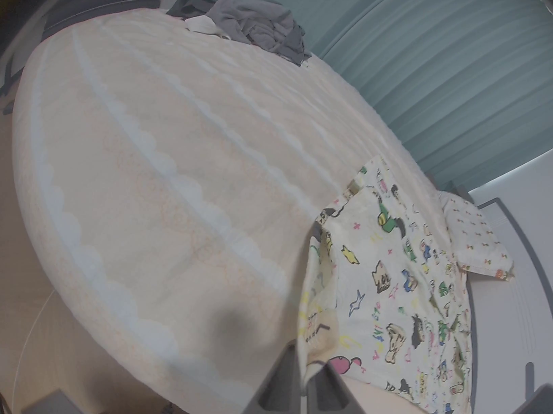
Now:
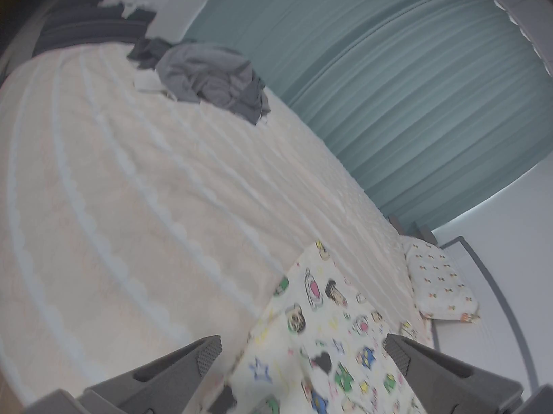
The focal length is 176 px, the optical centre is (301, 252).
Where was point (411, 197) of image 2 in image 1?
[448, 154]
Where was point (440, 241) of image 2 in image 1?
[477, 202]
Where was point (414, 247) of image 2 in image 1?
[451, 201]
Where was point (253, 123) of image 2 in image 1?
[298, 64]
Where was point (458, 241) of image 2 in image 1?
[494, 202]
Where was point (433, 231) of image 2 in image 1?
[469, 192]
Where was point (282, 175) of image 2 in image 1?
[333, 105]
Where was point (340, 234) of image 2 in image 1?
[387, 162]
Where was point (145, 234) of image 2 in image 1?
[238, 106]
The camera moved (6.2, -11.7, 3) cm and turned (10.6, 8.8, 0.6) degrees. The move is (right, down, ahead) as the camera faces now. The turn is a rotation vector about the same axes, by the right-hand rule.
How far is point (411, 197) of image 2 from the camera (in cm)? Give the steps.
Same point in image 1: (448, 154)
Lens distortion: too large to triangulate
Estimated depth ≈ 135.0 cm
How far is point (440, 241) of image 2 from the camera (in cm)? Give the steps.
Same point in image 1: (477, 202)
Lens distortion: too large to triangulate
Estimated depth ≈ 126.0 cm
